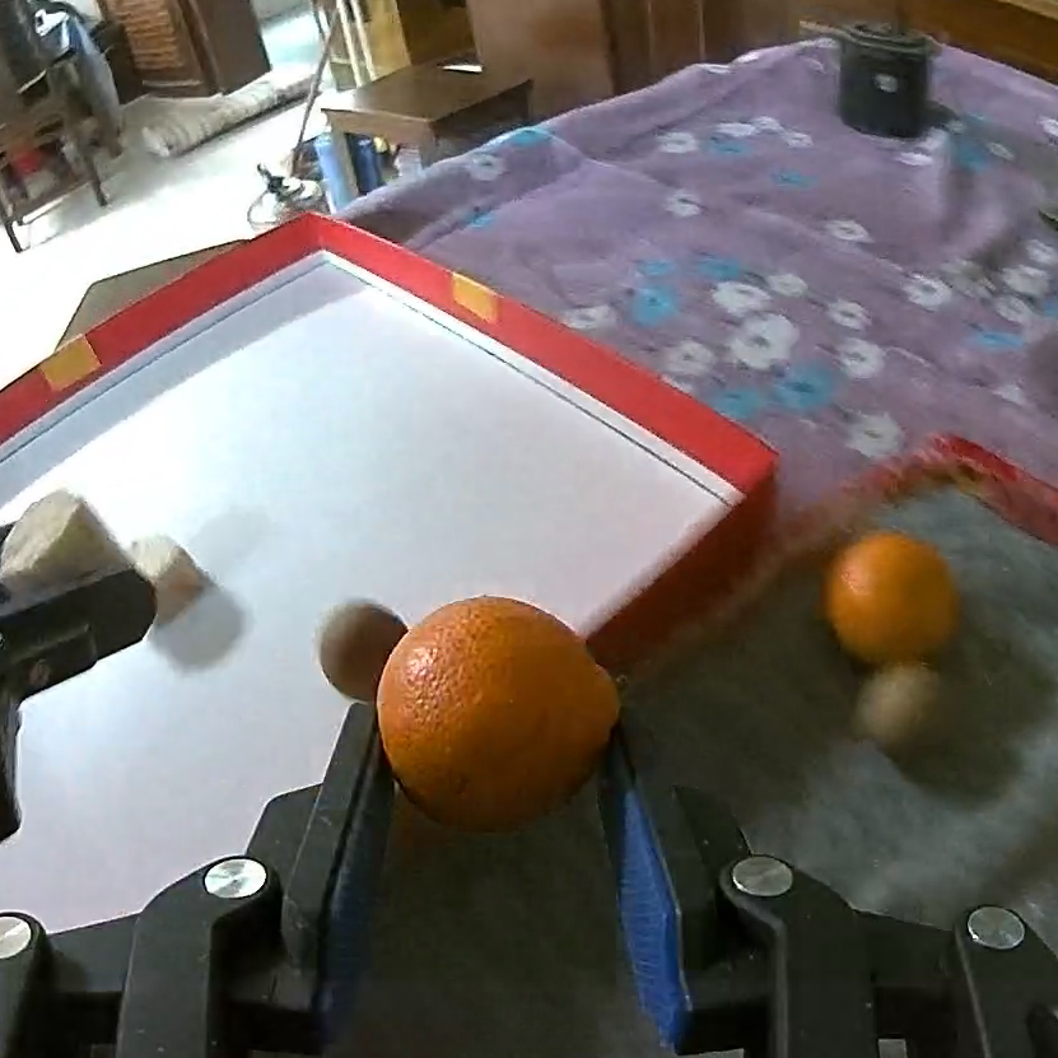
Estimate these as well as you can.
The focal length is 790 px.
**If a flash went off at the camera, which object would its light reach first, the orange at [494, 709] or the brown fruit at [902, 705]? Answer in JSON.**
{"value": "the orange"}

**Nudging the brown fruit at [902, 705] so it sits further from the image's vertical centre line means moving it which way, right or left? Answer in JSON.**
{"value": "right"}

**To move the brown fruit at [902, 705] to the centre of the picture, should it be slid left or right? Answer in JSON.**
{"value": "left"}

